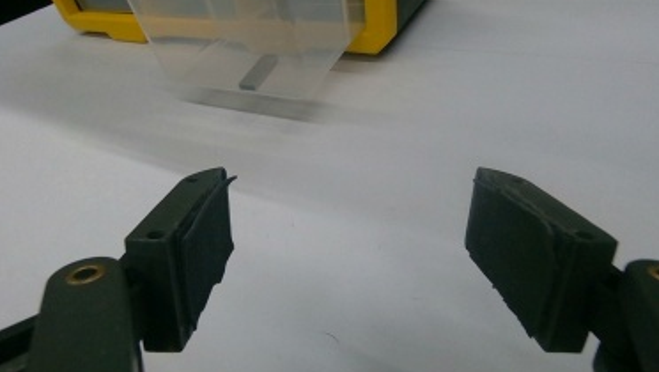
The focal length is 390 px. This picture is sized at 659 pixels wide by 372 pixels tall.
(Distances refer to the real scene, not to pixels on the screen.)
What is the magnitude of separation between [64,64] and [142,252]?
0.410 m

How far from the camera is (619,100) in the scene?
0.224m

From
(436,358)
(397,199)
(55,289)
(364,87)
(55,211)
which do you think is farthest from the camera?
(364,87)

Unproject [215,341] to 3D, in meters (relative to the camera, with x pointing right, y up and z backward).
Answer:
(-0.044, -0.059, -0.145)

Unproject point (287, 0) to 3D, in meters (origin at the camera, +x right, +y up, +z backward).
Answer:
(-0.020, 0.091, -0.187)

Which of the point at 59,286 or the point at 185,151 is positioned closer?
the point at 59,286

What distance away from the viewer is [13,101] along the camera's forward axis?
326 millimetres

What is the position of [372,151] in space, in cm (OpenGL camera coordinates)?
(2.4, 1.9, -21.7)

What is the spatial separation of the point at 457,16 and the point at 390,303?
283 millimetres

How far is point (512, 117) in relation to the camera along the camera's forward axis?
0.736 feet

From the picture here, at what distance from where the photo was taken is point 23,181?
0.236 m

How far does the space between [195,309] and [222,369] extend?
2.89 inches

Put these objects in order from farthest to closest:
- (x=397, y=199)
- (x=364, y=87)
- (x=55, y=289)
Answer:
(x=364, y=87) > (x=397, y=199) > (x=55, y=289)

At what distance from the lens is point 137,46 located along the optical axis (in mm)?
387

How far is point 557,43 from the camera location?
28.2 cm

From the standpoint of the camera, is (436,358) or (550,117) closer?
(436,358)

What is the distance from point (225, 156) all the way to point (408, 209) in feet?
0.373

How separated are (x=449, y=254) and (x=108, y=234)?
16.5cm

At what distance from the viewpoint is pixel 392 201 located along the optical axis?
7.39 inches

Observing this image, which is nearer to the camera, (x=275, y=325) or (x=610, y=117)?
(x=275, y=325)

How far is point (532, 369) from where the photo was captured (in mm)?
127

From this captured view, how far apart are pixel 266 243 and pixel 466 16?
0.907 ft

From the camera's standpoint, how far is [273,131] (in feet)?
0.796
